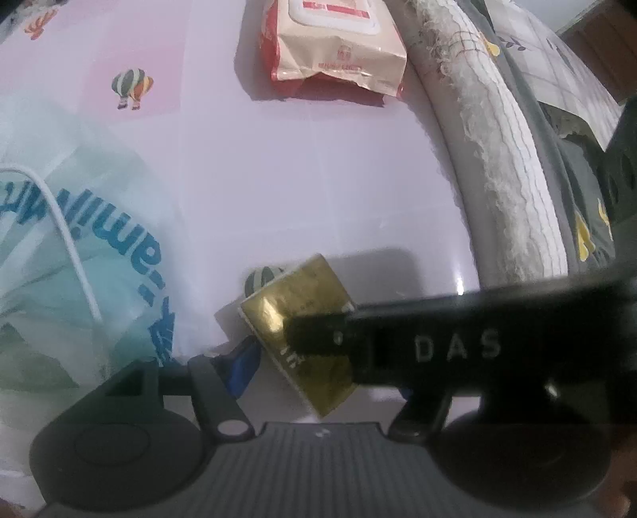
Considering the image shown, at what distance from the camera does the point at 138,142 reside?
16.6 centimetres

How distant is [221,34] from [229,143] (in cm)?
13.5

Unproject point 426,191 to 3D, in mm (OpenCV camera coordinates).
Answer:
(82, -61, 215)

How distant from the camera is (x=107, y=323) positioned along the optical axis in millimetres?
96

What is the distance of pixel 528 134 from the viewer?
17.8 centimetres

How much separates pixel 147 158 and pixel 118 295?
0.11m

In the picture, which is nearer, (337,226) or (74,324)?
(74,324)

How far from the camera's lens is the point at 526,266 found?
0.17 meters

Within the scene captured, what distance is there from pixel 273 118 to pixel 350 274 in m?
0.13

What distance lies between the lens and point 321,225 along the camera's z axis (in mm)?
191

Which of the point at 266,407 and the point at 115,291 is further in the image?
the point at 266,407

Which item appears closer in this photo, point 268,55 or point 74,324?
point 74,324

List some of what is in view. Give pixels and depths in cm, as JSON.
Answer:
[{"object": "peach-and-red wipes pack", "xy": [335, 44], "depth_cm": 17.3}]

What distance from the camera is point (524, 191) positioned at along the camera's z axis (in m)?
0.17

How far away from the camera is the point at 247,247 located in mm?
177

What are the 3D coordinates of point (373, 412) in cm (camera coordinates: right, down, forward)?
(3.5, 9.3, 18.0)

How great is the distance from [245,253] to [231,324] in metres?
0.04

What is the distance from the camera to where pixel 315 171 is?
197 millimetres
